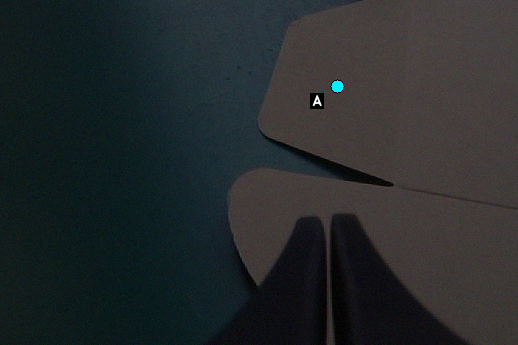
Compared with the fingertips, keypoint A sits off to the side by 1.2 cm right.
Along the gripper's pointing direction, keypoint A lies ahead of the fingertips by 25.7 cm.
